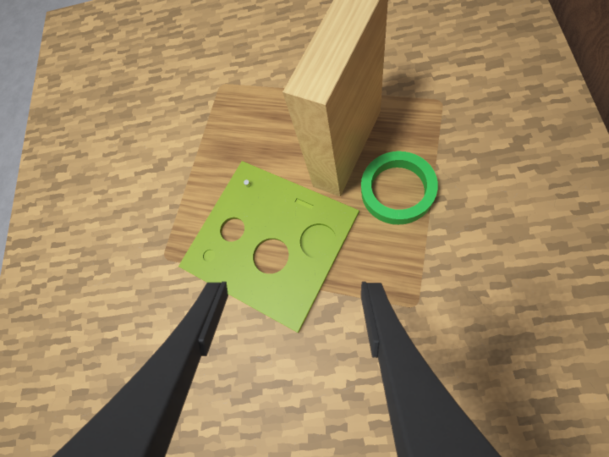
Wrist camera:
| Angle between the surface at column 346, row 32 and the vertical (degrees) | 90 |
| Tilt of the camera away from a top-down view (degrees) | 20 |
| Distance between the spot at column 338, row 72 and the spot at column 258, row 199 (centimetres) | 25 |
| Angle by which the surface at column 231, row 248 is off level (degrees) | 0 |
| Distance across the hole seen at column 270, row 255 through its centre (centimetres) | 5 |
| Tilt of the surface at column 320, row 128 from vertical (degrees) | 0 |
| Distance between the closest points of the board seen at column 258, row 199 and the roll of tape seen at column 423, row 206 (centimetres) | 1 |
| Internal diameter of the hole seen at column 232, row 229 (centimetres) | 4 |
